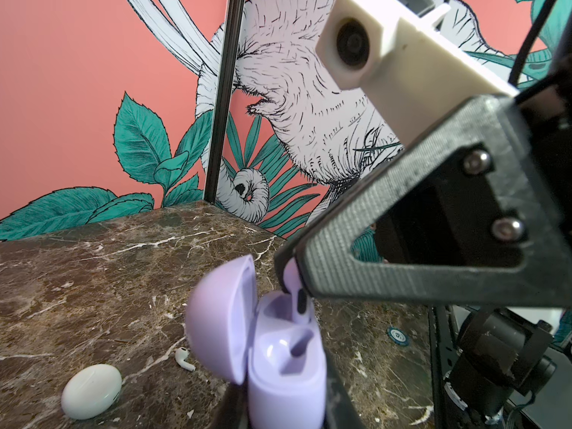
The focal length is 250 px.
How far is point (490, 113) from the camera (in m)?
0.080
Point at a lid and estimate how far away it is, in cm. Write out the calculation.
Pixel: (222, 300)
Edge pixels: (186, 310), (252, 320)
Size in the image = √((252 - 186)² + (320 - 310)²) = 67 px
True size ≈ 1.9 cm
Distance = focal length × true size / size in the image = 250 × 1.9 / 67 = 7.1 cm
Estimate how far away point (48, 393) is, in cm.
26.1
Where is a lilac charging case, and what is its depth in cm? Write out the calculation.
Pixel: (244, 336)
Edge pixels: (230, 381), (315, 318)
Size in the image = √((315 - 230)² + (381 - 318)²) = 106 px
True size ≈ 2.9 cm
Distance = focal length × true size / size in the image = 250 × 2.9 / 106 = 6.8 cm
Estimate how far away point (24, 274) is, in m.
0.389
